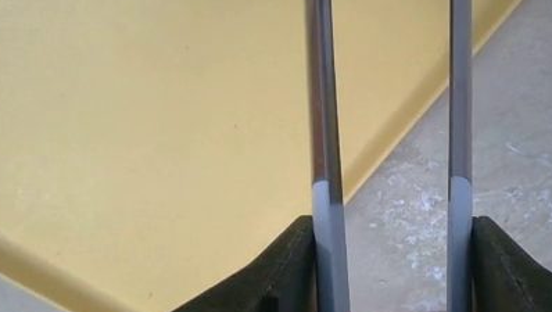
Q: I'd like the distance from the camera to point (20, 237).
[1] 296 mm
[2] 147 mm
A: 1
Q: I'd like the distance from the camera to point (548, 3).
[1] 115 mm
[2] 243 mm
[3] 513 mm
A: 2
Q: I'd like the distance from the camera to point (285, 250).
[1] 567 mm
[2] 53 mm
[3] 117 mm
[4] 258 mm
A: 3
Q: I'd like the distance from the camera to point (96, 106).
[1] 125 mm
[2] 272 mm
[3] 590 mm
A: 2
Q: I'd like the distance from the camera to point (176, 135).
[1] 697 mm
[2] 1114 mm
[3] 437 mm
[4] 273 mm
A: 4
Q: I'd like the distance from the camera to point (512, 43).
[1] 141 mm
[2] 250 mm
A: 2
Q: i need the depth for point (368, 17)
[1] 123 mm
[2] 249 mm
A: 2
